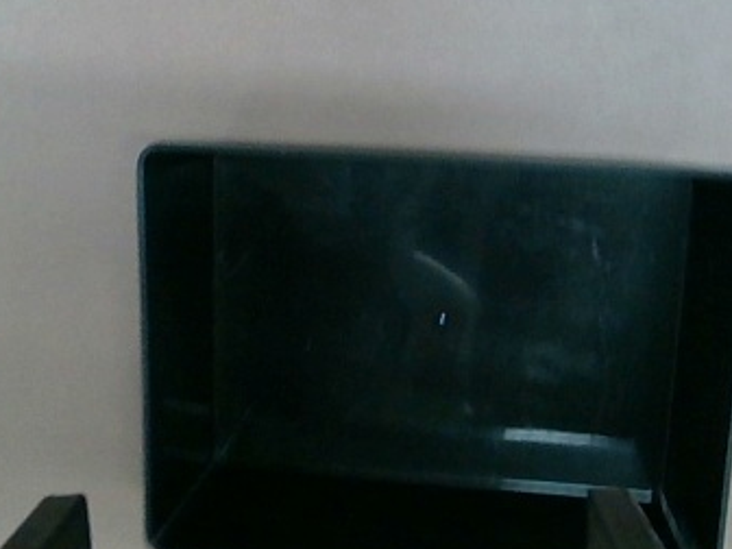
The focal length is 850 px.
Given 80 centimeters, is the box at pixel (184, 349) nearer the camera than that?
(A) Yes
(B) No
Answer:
A
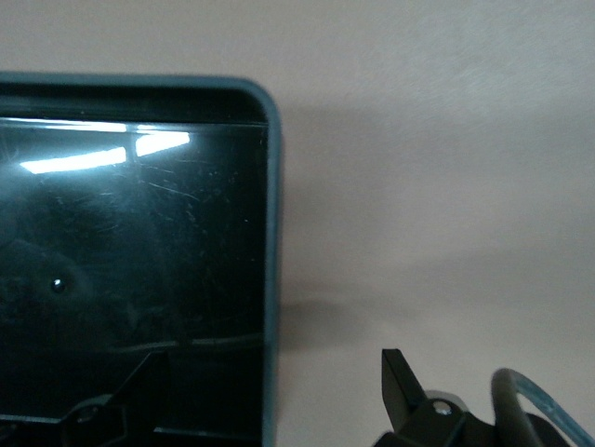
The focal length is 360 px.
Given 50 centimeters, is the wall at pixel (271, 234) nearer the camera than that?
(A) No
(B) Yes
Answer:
B
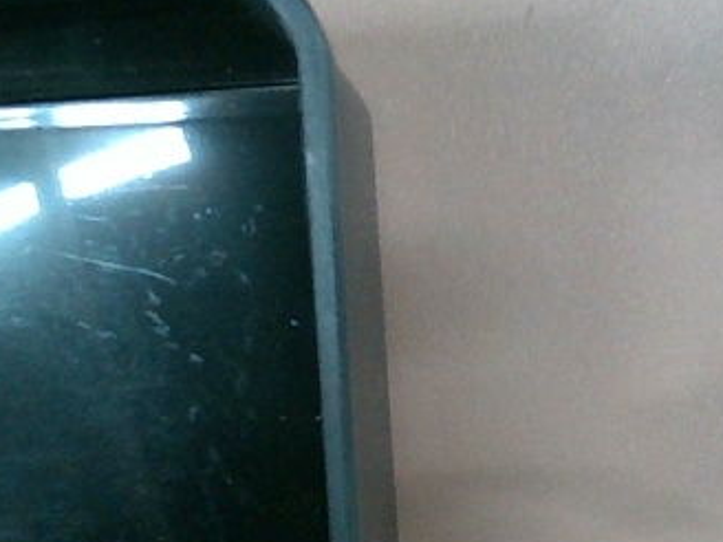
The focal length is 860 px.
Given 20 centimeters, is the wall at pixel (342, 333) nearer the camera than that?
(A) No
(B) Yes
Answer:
B
